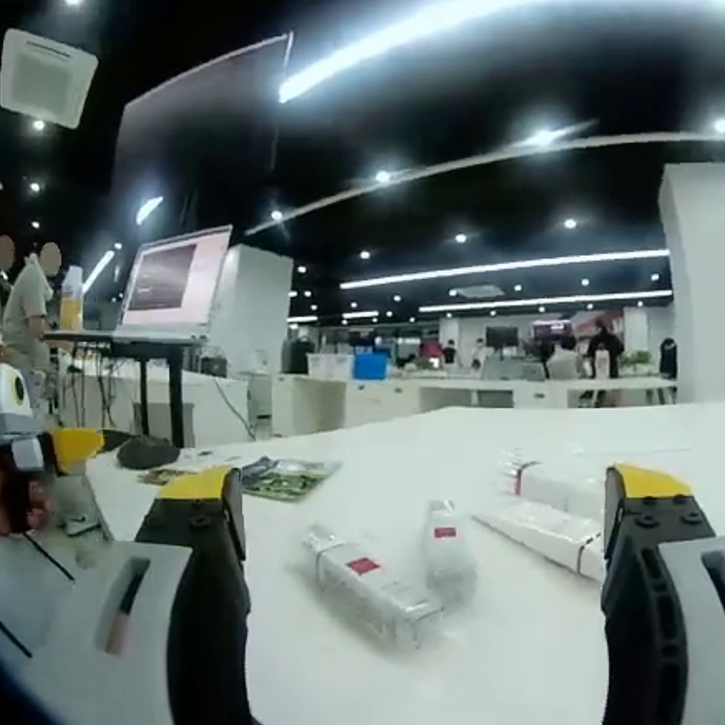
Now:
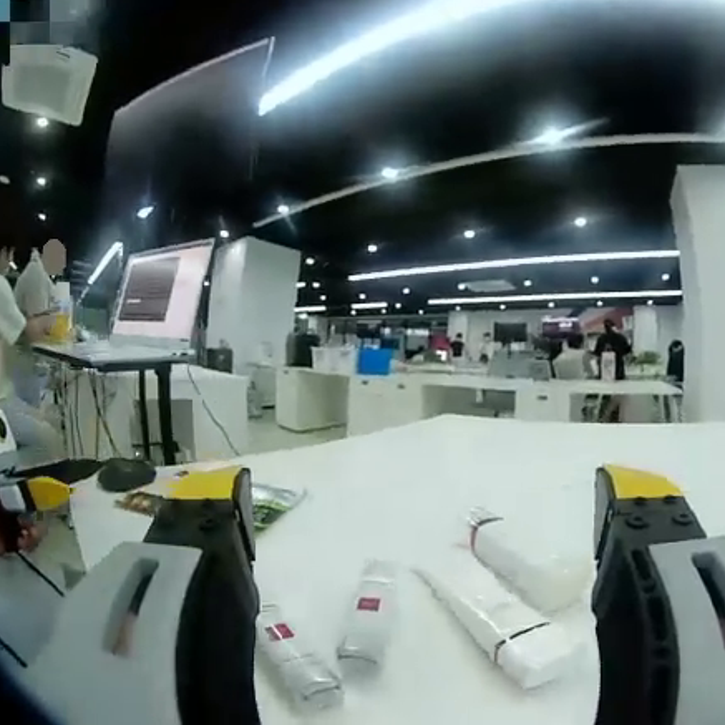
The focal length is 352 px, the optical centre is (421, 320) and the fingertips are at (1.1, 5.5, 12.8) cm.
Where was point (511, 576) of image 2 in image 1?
[564, 503]
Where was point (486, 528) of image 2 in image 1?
[531, 470]
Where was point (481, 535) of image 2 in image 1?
[527, 477]
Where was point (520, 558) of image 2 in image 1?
[570, 487]
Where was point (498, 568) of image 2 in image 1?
[549, 502]
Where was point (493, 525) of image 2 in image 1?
[537, 467]
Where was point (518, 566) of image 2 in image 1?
[567, 496]
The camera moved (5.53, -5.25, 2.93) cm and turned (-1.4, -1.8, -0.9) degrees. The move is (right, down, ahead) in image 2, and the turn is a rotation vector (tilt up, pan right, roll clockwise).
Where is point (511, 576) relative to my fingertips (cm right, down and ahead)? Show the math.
Match in image 1: (564, 503)
Lens distortion: too large to triangulate
Depth: about 23.1 cm
Right of the camera: about 7.6 cm
Down from the camera: about 21.5 cm
Offset = (right, down, depth) - fingertips = (7.6, 21.5, 23.1) - (1.1, 5.5, 12.8) = (6.5, 16.0, 10.3) cm
If I closed now, would that point be between the fingertips? no
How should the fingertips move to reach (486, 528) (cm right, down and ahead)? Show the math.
Match in image 1: (531, 470)
Lens distortion: too large to triangulate
Depth: about 29.6 cm
Right of the camera: about 6.4 cm
Down from the camera: about 20.3 cm
Offset = (right, down, depth) - fingertips = (6.4, 20.3, 29.6) - (1.1, 5.5, 12.8) = (5.3, 14.8, 16.8) cm
If I closed now, would that point be between the fingertips? no
